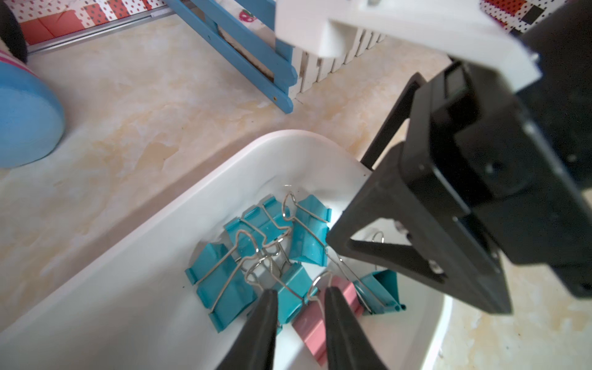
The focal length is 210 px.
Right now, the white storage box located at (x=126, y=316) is 13.1cm from the gripper tips.
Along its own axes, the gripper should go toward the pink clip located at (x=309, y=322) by 0.7cm to the right and 6.0cm down.
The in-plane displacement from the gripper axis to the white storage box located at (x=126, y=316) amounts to 11.8cm to the left and 5.2cm down.
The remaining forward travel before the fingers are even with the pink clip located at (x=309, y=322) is 2.6cm.
